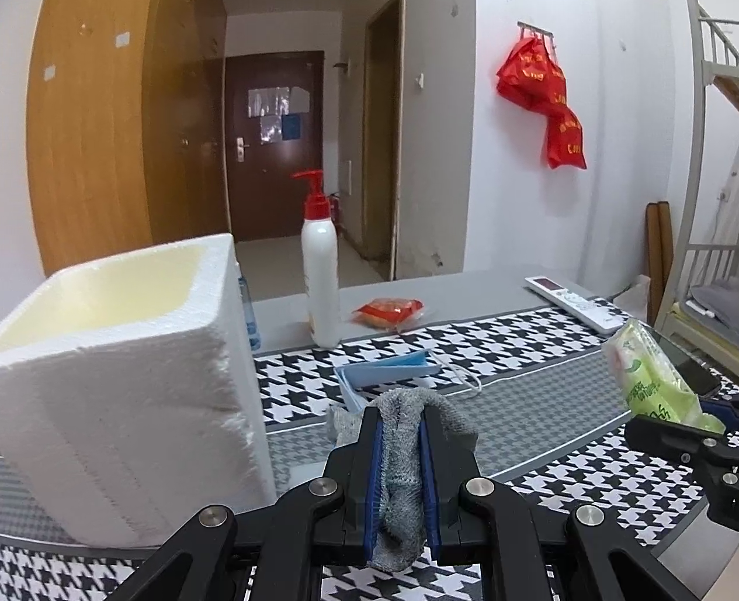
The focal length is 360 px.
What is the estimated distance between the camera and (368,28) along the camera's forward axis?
2.195 metres

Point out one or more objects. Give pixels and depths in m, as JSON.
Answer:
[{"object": "red nozzle", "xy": [316, 206], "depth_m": 0.367}, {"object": "soft grey knitted sock", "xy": [402, 461], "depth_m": 0.104}, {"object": "folded light-blue face mask", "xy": [384, 373], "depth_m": 0.323}, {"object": "black-and-white houndstooth tablecloth", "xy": [543, 338], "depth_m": 0.421}, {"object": "white foam box", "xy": [121, 385], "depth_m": 0.130}]

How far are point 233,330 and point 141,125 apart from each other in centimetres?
130.7

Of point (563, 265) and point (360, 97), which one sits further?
point (360, 97)

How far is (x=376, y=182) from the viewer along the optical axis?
2751mm

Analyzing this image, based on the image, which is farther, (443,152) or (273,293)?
(273,293)

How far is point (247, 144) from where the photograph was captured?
332.9 cm

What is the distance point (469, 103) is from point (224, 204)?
2781 millimetres

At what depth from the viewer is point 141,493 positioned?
153 mm

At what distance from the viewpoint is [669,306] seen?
1.092 m

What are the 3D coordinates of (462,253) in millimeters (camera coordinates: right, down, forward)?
(394, -204, 1494)

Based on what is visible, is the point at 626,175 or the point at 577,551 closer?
the point at 577,551

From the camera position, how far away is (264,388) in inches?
13.80

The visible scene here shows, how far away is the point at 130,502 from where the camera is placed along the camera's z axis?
0.502 ft

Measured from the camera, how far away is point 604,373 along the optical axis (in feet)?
1.130

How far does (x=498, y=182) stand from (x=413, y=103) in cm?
73.4

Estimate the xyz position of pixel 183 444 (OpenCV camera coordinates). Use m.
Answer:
(-0.094, 0.069, 0.152)

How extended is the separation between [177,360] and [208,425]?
0.039 meters
